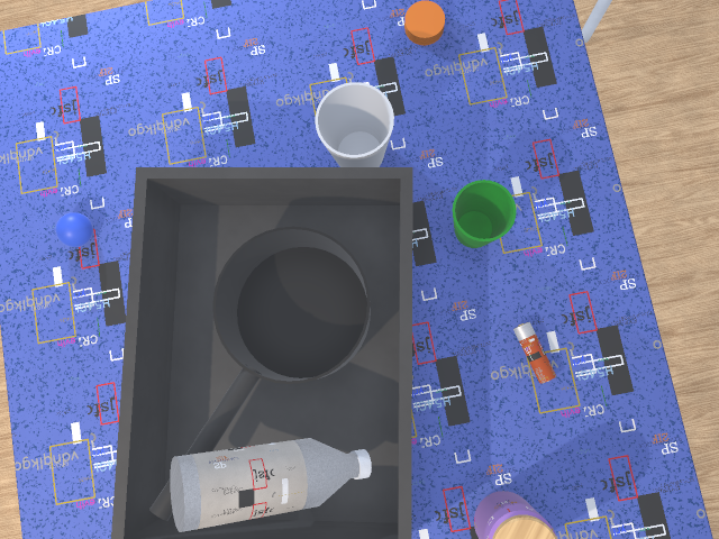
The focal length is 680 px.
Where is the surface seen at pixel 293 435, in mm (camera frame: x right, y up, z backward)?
(-77, -195, -804)

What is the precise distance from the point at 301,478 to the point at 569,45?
0.617 metres

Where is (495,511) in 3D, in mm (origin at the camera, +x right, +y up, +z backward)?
(140, -248, -698)

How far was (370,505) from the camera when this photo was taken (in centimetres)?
78.8

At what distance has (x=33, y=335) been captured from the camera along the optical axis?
841mm

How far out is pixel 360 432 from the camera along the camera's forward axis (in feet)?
2.627

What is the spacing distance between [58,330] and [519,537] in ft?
1.919

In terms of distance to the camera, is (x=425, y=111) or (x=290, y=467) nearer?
(x=290, y=467)

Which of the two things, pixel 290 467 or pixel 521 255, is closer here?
pixel 290 467

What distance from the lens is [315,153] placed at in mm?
859

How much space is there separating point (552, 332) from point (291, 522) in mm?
374

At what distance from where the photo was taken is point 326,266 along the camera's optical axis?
82.9cm

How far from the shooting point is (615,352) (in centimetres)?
80.3

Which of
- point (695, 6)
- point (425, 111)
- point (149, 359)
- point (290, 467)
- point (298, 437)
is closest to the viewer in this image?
point (290, 467)

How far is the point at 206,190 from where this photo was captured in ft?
2.568

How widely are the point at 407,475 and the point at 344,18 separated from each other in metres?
0.573

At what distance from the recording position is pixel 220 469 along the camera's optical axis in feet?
2.113

